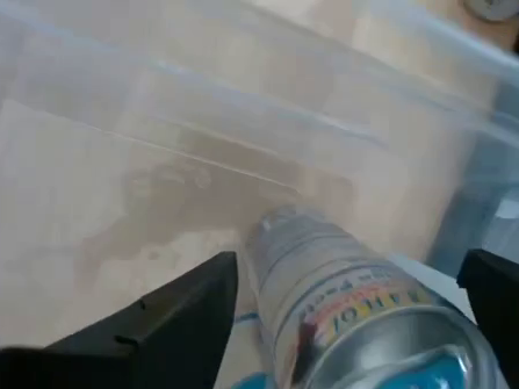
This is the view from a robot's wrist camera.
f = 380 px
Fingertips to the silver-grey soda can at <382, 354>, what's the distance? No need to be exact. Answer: 1in
